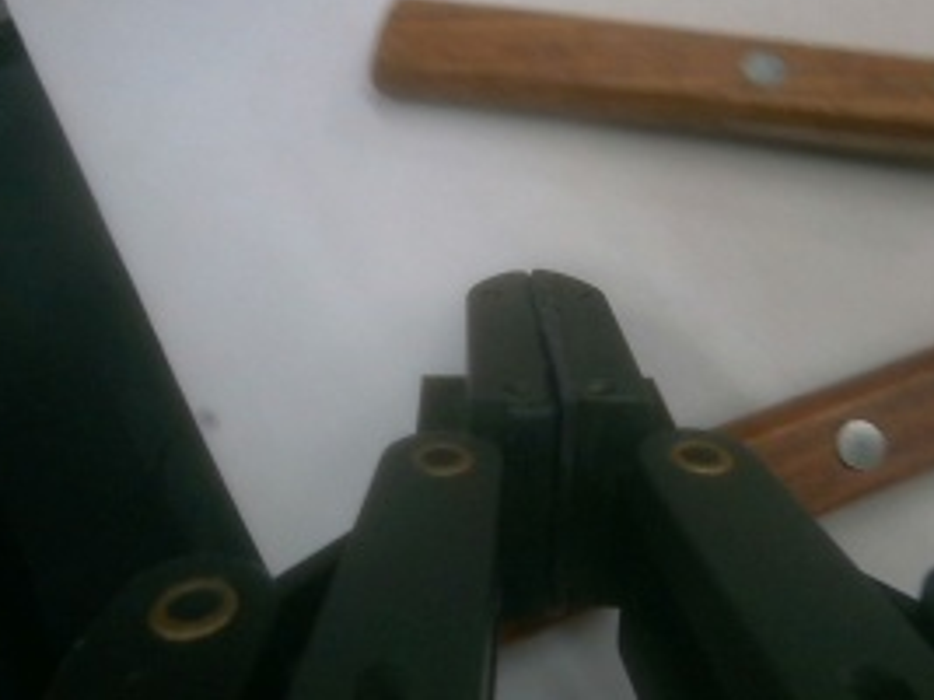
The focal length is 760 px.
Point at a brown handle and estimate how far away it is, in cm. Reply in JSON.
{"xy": [655, 78], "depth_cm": 11.4}
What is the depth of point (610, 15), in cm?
13.3
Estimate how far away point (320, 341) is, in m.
0.119
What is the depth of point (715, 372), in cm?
11.0
